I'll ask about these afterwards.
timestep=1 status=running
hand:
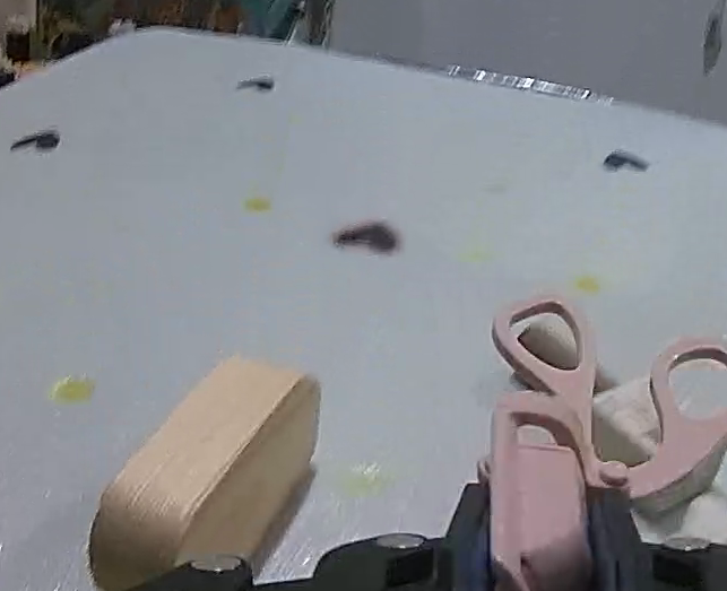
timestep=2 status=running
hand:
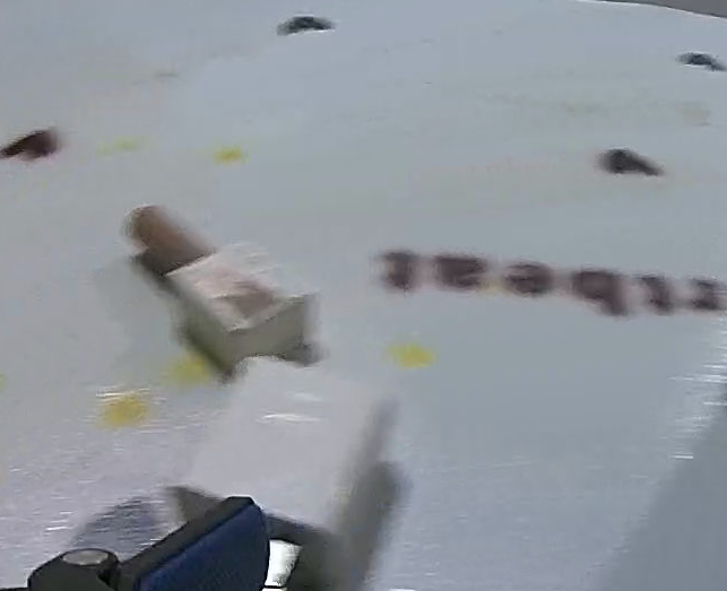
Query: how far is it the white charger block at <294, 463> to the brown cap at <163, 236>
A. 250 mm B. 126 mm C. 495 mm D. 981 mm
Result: B.
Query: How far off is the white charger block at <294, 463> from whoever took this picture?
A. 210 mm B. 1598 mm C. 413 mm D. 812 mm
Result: A.
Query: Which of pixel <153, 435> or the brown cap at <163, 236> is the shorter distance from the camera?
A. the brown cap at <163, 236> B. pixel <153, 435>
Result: B.
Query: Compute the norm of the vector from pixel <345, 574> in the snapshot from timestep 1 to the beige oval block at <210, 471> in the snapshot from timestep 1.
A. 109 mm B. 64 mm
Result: A.
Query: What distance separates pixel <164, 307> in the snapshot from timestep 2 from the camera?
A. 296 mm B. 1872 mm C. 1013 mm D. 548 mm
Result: A.
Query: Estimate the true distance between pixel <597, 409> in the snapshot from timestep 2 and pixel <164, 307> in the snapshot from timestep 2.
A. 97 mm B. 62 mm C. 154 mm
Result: C.
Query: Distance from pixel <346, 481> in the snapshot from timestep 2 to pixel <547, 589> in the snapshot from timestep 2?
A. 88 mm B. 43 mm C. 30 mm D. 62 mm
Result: D.
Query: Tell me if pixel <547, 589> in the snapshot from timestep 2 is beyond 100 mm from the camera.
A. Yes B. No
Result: A.
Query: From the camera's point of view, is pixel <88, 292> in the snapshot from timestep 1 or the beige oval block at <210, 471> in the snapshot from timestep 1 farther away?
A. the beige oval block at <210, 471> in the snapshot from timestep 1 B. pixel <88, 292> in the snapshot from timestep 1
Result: B.
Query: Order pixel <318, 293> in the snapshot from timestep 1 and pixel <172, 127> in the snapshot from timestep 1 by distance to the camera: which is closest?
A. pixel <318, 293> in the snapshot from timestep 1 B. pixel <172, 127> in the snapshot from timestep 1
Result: A.
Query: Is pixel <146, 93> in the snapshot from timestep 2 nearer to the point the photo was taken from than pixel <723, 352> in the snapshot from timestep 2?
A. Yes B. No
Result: B.
